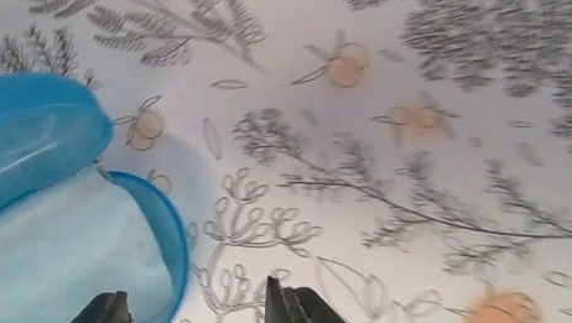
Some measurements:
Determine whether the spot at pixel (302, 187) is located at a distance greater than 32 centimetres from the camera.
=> no
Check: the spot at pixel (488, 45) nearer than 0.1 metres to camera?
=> no
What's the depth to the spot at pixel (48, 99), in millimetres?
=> 114 millimetres
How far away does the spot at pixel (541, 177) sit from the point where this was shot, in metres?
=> 0.181 metres
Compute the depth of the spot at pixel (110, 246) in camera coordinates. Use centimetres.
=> 16.2 centimetres
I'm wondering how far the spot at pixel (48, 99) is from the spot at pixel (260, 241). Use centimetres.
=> 8.6 centimetres
